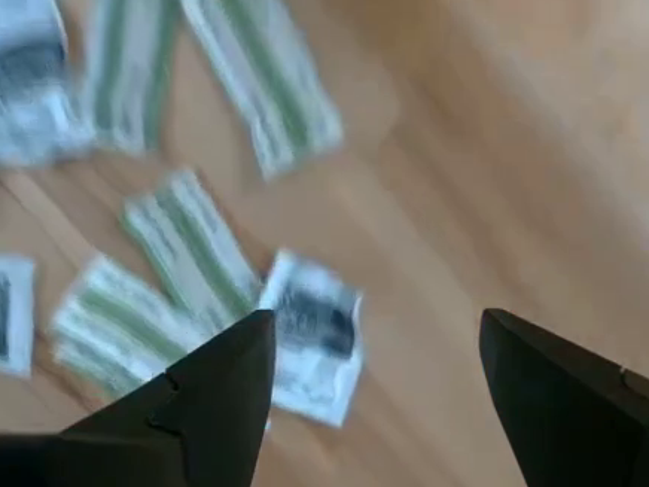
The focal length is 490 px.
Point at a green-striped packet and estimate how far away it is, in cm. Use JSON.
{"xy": [232, 5], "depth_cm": 17.4}
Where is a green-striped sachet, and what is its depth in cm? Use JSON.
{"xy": [176, 227], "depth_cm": 18.8}
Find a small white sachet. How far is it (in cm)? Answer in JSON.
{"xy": [311, 301], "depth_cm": 18.7}
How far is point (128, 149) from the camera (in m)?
0.183
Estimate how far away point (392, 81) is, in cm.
17.5
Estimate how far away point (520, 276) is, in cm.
18.2
